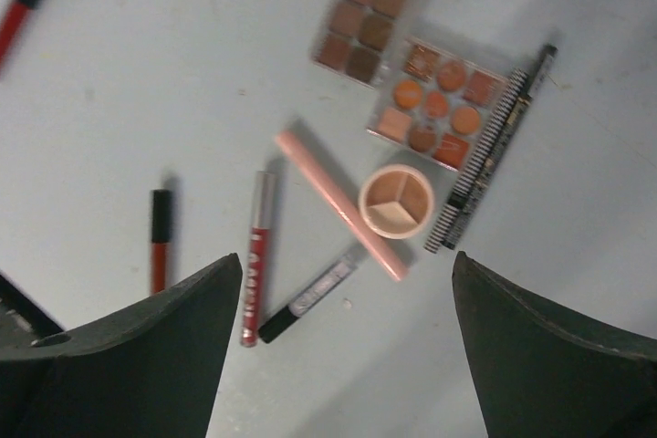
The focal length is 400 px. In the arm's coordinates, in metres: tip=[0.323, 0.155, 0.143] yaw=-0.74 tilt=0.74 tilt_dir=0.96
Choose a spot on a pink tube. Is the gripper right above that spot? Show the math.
Pink tube: pixel (342, 205)
Spot straight below the gripper: (365, 217)
Gap right in the picture ≈ -0.017 m
Gap up in the picture ≈ 0.006 m
Picture right, in the arm's axes = (cos(yaw), sin(yaw)) = (cos(-0.74), sin(-0.74)) = (0.738, -0.674)
Picture up, in the arm's axes = (-sin(yaw), cos(yaw)) = (0.674, 0.738)
Move = gap right * picture right + gap up * picture up = -0.017 * (0.738, -0.674) + 0.006 * (0.674, 0.738) = (-0.009, 0.016) m
Target = tip + move = (0.323, 0.155) + (-0.009, 0.016) = (0.314, 0.171) m
Length of the move = sqrt((-0.009)^2 + 0.016^2) = 0.018 m
Lined up (within 0.02 m)? 0.018 < 0.02, so yes
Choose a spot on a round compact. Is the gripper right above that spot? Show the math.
Round compact: pixel (398, 202)
Spot straight below the gripper: (365, 217)
Gap right in the picture ≈ 0.021 m
Gap up in the picture ≈ 0.010 m
Picture right, in the arm's axes = (cos(yaw), sin(yaw)) = (cos(-0.74), sin(-0.74)) = (0.738, -0.674)
Picture up, in the arm's axes = (-sin(yaw), cos(yaw)) = (0.674, 0.738)
Move = gap right * picture right + gap up * picture up = 0.021 * (0.738, -0.674) + 0.010 * (0.674, 0.738) = (0.022, -0.007) m
Target = tip + move = (0.323, 0.155) + (0.022, -0.007) = (0.345, 0.148) m
Length of the move = sqrt(0.022^2 + (-0.007)^2) = 0.023 m
Lined up (within 0.02 m)? 0.023 >= 0.02, so no
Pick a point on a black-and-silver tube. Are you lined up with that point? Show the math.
Black-and-silver tube: pixel (315, 290)
Spot straight below the gripper: (365, 217)
Gap right in the picture ≈ -0.037 m
Gap up in the picture ≈ -0.057 m
Picture right, in the arm's axes = (cos(yaw), sin(yaw)) = (cos(-0.74), sin(-0.74)) = (0.738, -0.674)
Picture up, in the arm's axes = (-sin(yaw), cos(yaw)) = (0.674, 0.738)
Move = gap right * picture right + gap up * picture up = -0.037 * (0.738, -0.674) + (-0.057) * (0.674, 0.738) = (-0.066, -0.017) m
Target = tip + move = (0.323, 0.155) + (-0.066, -0.017) = (0.257, 0.138) m
Length of the move = sqrt((-0.066)^2 + (-0.017)^2) = 0.068 m
Lined up (within 0.02 m)? 0.068 >= 0.02, so no
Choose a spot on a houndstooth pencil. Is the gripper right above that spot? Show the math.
Houndstooth pencil: pixel (492, 159)
Spot straight below the gripper: (365, 217)
Gap right in the picture ≈ 0.081 m
Gap up in the picture ≈ 0.039 m
Picture right, in the arm's axes = (cos(yaw), sin(yaw)) = (cos(-0.74), sin(-0.74)) = (0.738, -0.674)
Picture up, in the arm's axes = (-sin(yaw), cos(yaw)) = (0.674, 0.738)
Move = gap right * picture right + gap up * picture up = 0.081 * (0.738, -0.674) + 0.039 * (0.674, 0.738) = (0.086, -0.026) m
Target = tip + move = (0.323, 0.155) + (0.086, -0.026) = (0.409, 0.129) m
Length of the move = sqrt(0.086^2 + (-0.026)^2) = 0.090 m
Lined up (within 0.02 m)? 0.090 >= 0.02, so no
